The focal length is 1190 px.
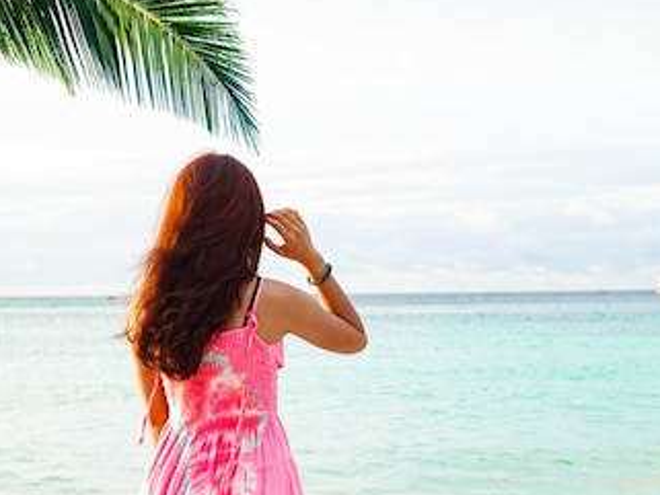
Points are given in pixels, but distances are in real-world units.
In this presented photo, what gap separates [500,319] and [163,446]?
5005 cm

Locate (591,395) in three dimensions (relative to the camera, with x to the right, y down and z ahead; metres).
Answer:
(4.31, 2.44, 19.49)

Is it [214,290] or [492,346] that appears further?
[492,346]

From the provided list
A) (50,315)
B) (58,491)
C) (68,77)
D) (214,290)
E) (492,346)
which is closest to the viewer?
(214,290)

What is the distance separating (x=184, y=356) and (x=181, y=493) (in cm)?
32

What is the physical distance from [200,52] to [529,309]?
206 feet

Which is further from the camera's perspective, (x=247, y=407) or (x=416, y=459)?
(x=416, y=459)

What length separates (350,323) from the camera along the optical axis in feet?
8.76

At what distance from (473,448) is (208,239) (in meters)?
11.4

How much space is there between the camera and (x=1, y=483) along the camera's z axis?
11410 mm

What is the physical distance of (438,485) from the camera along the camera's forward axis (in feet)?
35.5

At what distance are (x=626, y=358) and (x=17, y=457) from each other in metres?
17.8

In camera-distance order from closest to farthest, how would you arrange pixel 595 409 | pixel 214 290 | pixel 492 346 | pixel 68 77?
pixel 214 290
pixel 68 77
pixel 595 409
pixel 492 346

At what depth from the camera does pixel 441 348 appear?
32262mm

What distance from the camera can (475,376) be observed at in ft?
75.9

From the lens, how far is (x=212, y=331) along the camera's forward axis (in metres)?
2.55

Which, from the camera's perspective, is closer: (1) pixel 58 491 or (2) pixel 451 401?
(1) pixel 58 491

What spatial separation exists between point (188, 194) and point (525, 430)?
516 inches

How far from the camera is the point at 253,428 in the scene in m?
2.63

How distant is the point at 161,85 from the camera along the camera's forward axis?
5.31 m

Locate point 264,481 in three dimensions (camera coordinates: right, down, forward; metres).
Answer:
(-0.14, 0.51, 2.61)

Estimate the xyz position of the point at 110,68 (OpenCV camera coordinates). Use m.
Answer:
(-0.96, -0.78, 5.27)

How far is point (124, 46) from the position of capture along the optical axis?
5228 millimetres
